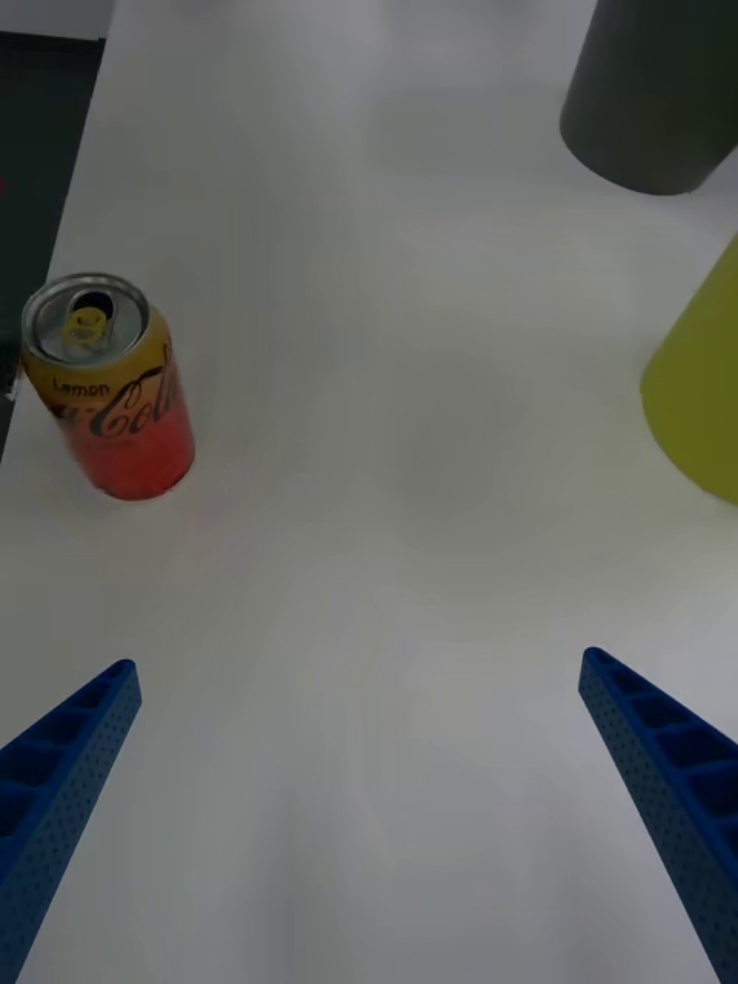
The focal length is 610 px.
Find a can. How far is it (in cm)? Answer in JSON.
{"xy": [108, 371], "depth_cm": 25.7}
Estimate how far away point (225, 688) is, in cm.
31.3
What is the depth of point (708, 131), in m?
0.503
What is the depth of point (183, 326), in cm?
41.4
